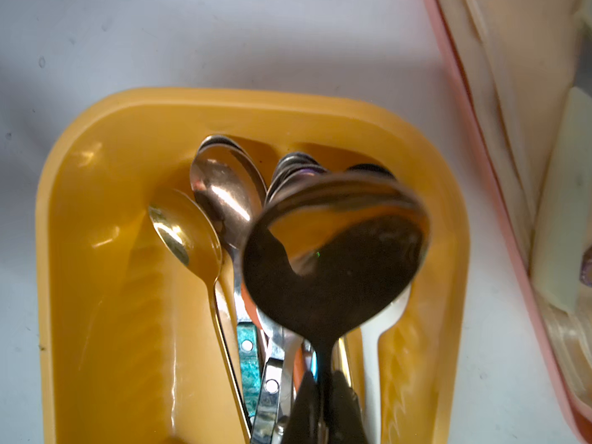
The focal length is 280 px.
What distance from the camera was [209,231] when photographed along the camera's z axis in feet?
0.467

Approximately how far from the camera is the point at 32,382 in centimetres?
20.4

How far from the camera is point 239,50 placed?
0.160m

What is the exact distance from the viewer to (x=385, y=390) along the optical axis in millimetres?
159

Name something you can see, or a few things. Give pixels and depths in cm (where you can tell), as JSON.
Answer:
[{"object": "dark shiny spoon", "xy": [335, 254]}, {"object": "box", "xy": [59, 280], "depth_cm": 12.2}]

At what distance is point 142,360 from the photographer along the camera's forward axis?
0.170 meters

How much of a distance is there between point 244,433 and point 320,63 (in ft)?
0.668

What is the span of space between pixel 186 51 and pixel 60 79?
0.260 feet

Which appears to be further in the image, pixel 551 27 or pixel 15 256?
pixel 15 256

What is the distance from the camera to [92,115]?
0.350 feet

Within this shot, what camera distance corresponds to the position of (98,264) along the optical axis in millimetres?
141

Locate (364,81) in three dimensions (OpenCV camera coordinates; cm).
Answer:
(3.8, -7.0, 15.0)

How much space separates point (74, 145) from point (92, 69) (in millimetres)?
93

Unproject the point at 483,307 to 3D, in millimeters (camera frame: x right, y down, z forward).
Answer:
(107, 45, 152)

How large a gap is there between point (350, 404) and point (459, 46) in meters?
0.162

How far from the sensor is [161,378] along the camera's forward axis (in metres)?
0.181

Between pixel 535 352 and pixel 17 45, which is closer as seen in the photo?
pixel 535 352

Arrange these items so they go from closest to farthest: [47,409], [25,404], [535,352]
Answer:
[47,409], [535,352], [25,404]
